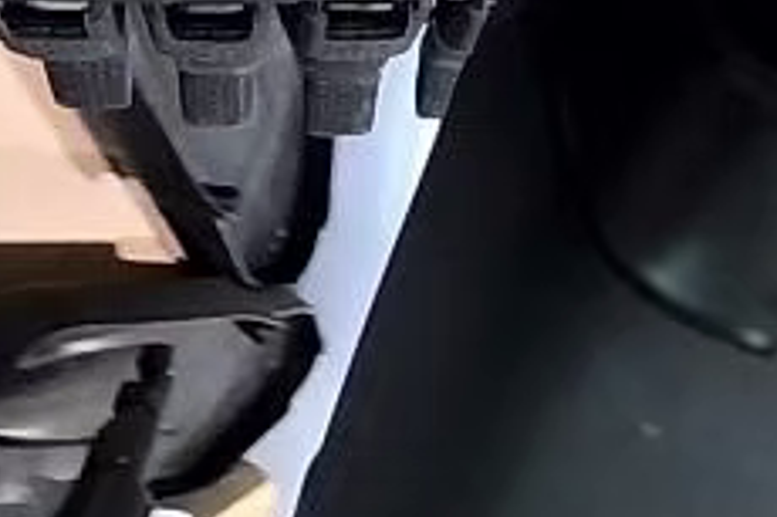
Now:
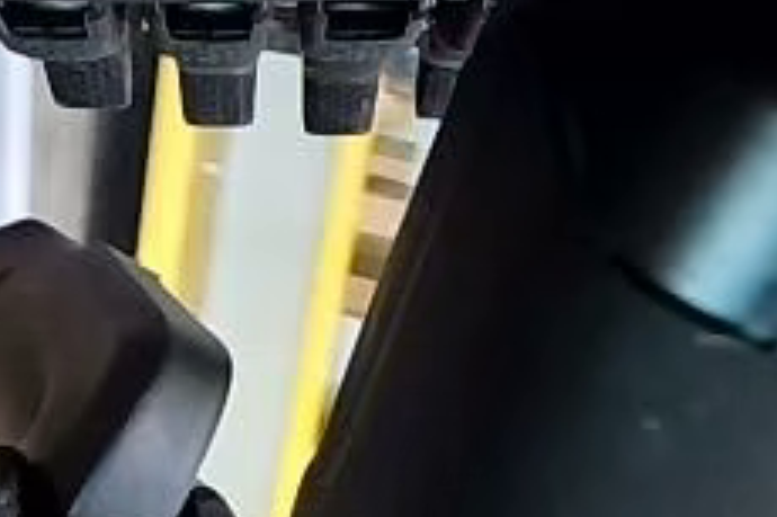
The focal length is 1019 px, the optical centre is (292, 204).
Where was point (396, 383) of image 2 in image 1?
on the gripper
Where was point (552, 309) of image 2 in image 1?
on the gripper
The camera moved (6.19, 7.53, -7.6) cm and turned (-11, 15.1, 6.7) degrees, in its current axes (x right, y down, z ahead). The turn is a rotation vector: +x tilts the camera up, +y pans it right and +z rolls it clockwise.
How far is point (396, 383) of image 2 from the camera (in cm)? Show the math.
Same point in image 1: it moves with the camera, so can't triangulate
Estimated depth ≈ 7.9 cm
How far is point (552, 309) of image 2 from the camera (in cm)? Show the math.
Same point in image 1: it moves with the camera, so can't triangulate
Estimated depth ≈ 6.7 cm
